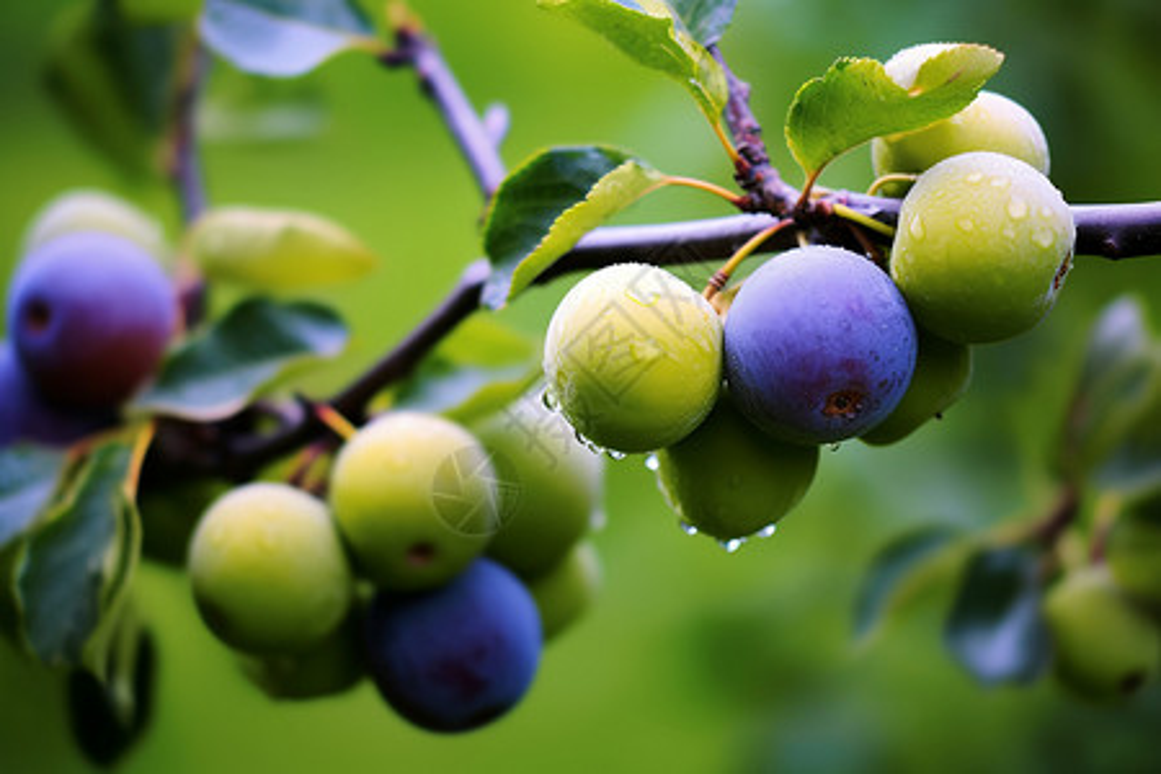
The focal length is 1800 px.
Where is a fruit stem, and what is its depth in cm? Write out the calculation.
Position in the image: (741, 256)
Endpoints: (703, 295), (788, 218)
Size in pixels = √((788 - 703)² + (295 - 218)²) = 115 px
Actual size ≈ 2.0 cm
Distance from the camera = focal length · actual size / size in pixels = 1800 · 2.0 / 115 = 31.3 cm
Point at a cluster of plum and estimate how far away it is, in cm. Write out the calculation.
Position in the image: (819, 328)
Endpoints: (607, 447), (1056, 194)
Size in pixels = √((1056 - 607)² + (447 - 194)²) = 515 px
Actual size ≈ 8.6 cm
Distance from the camera = focal length · actual size / size in pixels = 1800 · 8.6 / 515 = 30.1 cm
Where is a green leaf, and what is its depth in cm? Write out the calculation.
Position in the image: (81, 561)
Endpoints: (47, 661), (122, 442)
Size in pixels = √((122 - 47)² + (661 - 442)²) = 231 px
Actual size ≈ 5.1 cm
Distance from the camera = focal length · actual size / size in pixels = 1800 · 5.1 / 231 = 39.7 cm
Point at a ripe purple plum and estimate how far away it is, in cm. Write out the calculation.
Position in the image: (819, 347)
Endpoints: (788, 439), (850, 251)
Size in pixels = √((850 - 788)² + (439 - 251)²) = 198 px
Actual size ≈ 3.3 cm
Distance from the camera = focal length · actual size / size in pixels = 1800 · 3.3 / 198 = 30.0 cm
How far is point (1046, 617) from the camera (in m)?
0.49
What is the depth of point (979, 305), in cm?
30.0
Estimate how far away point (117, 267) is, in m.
0.47
